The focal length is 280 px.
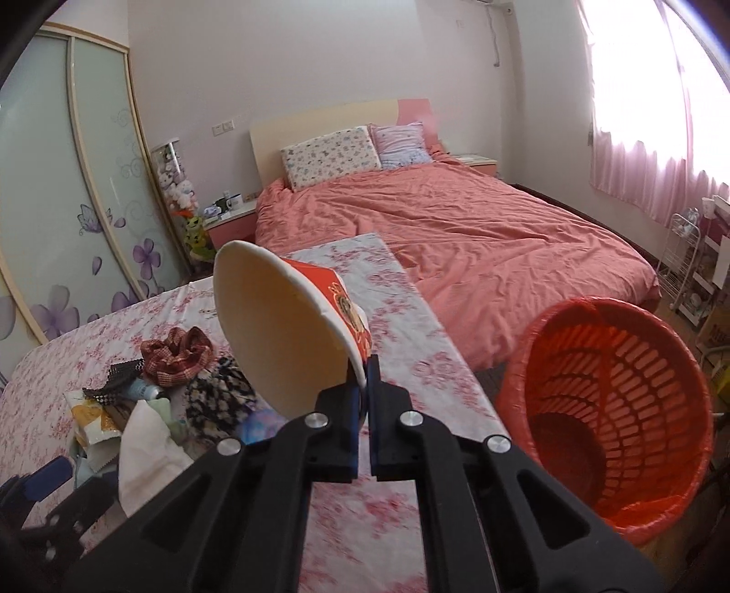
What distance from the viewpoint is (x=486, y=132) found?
2285 mm

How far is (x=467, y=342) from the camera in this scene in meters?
0.555

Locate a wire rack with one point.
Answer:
(685, 265)

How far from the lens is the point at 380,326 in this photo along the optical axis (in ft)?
0.900

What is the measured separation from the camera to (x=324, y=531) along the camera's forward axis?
12.9cm

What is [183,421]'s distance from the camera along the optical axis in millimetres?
194

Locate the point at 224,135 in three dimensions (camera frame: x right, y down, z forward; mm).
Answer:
(-1078, -1268, 1722)

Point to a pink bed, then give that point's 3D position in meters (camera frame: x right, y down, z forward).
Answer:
(456, 228), at (0.362, -0.268, 1.020)

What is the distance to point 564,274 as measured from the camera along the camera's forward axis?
66.5 cm

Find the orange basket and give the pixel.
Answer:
(612, 411)

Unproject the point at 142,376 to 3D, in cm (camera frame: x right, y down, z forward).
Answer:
(-25.6, 9.1, 24.2)

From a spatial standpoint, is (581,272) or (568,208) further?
(568,208)

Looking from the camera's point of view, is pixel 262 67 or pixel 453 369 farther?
pixel 262 67

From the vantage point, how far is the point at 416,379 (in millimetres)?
218

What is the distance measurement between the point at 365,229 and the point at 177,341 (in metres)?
0.936

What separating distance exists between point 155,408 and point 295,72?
2.351 meters

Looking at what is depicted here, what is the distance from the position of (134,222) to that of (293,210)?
45.92 inches

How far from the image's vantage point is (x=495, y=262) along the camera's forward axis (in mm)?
773

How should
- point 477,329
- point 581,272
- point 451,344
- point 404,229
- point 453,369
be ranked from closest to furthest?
point 453,369 < point 451,344 < point 477,329 < point 581,272 < point 404,229

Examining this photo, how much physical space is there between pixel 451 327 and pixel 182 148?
7.586 feet
